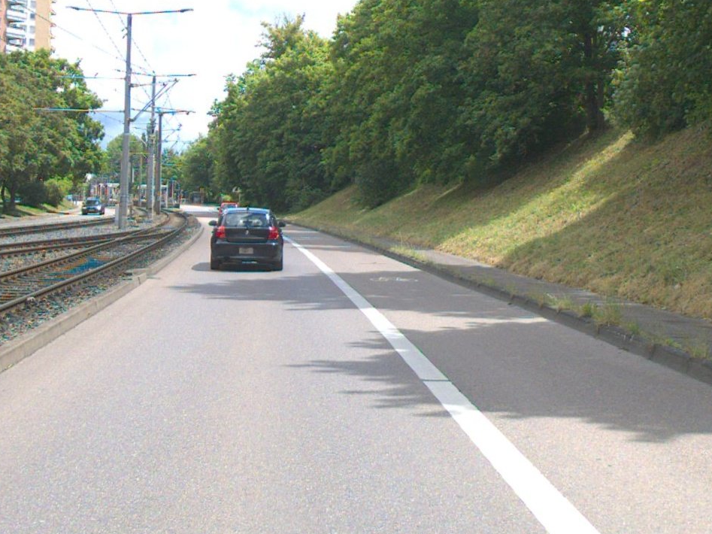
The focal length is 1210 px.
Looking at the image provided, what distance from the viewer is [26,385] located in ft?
33.3

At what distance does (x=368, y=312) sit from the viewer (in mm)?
17635

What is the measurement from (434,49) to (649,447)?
156 feet

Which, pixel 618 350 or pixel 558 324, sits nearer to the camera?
pixel 618 350

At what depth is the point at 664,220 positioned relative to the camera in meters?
22.9

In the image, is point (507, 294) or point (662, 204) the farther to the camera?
point (662, 204)

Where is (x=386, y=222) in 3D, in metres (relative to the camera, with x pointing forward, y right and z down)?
(58.34, 1.46, -2.06)

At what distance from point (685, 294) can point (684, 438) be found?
8.61 meters

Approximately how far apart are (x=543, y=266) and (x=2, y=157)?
187 feet

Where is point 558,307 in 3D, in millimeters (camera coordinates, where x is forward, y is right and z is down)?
(16661, 2747, 517)

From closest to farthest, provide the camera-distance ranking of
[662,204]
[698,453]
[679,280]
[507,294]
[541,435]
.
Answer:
[698,453]
[541,435]
[679,280]
[507,294]
[662,204]

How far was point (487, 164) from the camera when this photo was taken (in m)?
49.7

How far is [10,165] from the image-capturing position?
258 ft

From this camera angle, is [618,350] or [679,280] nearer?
[618,350]

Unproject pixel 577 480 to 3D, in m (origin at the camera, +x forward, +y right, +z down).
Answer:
(6.97, 1.25, 1.14)

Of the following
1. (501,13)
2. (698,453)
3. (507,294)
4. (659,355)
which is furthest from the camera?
(501,13)

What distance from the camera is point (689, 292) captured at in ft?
54.6

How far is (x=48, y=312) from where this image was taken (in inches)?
640

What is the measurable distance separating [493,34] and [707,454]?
37406 millimetres

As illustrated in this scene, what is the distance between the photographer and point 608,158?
3834 cm

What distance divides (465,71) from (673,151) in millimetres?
19058

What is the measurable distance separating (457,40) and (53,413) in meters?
45.8

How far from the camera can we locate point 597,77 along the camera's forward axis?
4315 cm
